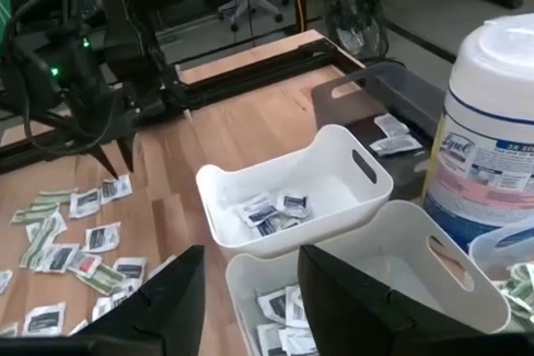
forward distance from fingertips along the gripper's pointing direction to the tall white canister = 0.169 meters
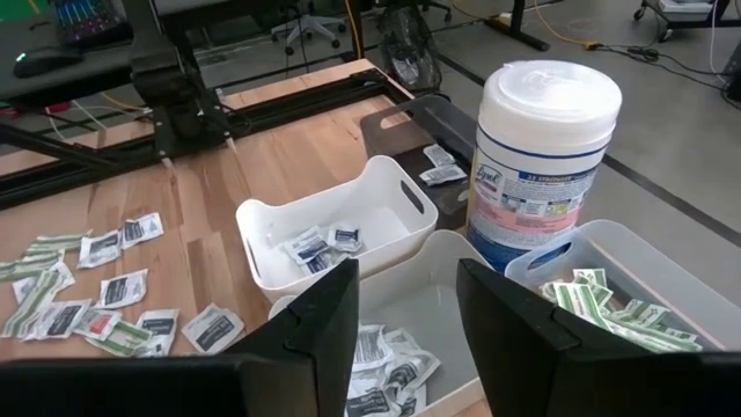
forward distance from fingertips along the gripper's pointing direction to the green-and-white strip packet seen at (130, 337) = 0.225 meters
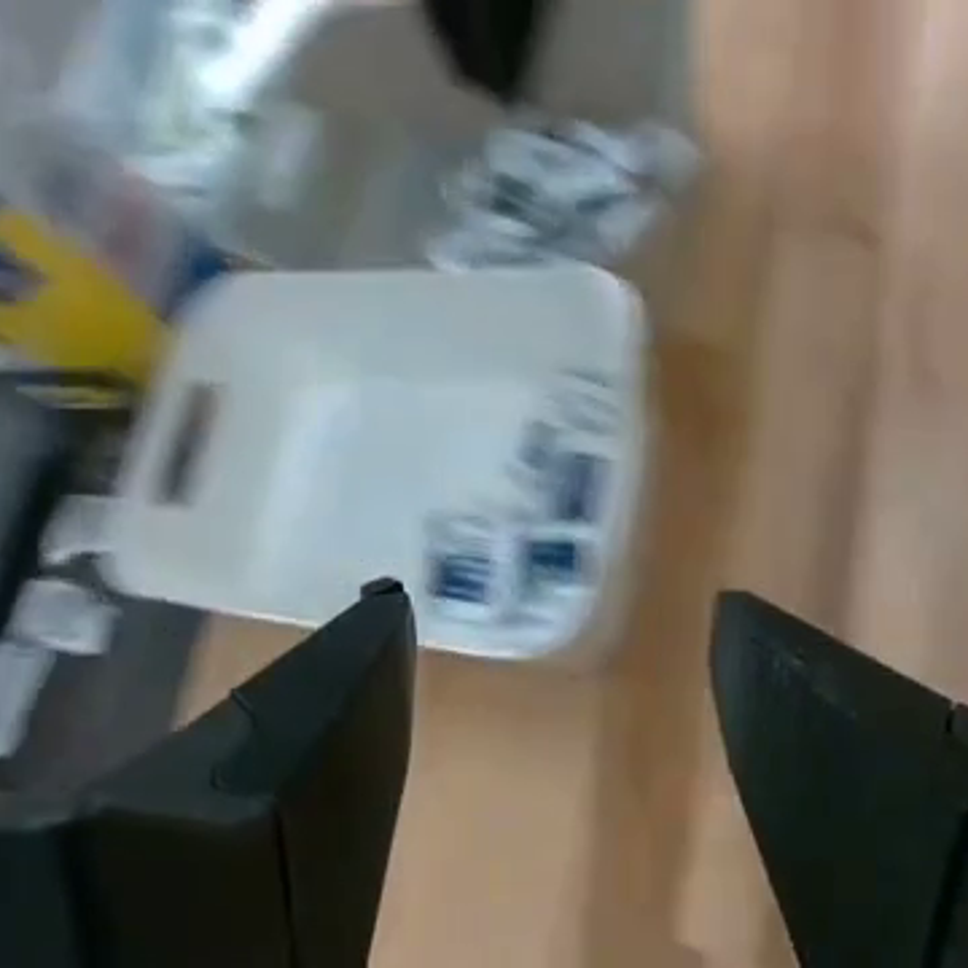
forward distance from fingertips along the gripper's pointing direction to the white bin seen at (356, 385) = 0.304 meters
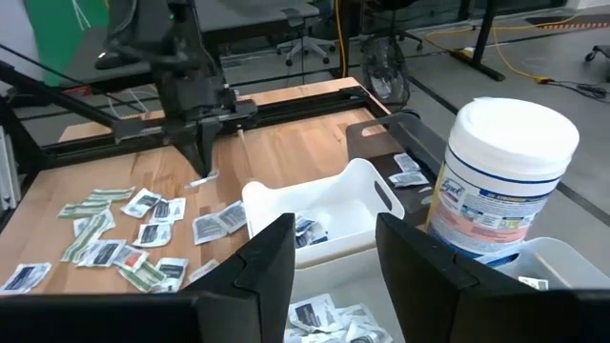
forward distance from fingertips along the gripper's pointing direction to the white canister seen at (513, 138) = 0.170 meters
